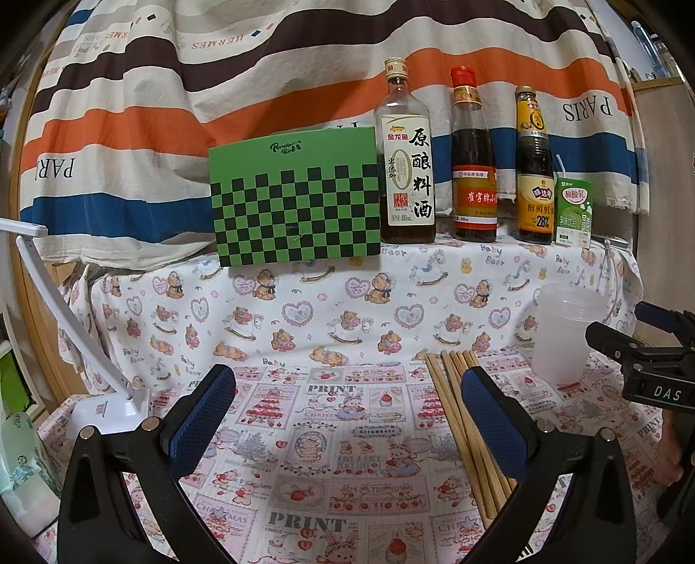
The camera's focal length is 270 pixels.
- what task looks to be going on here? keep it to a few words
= probably picking up the wooden sticks, maybe to put in the cup
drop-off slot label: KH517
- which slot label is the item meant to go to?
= It should go to slot KH517.
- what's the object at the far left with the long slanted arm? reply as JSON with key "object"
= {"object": "white desk lamp"}
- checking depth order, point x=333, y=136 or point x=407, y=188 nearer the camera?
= point x=333, y=136
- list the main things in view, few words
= checkered box, three bottles, small carton, chopsticks, plastic cup, white lamp, gripper
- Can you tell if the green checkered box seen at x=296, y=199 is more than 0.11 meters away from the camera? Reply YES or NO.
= YES
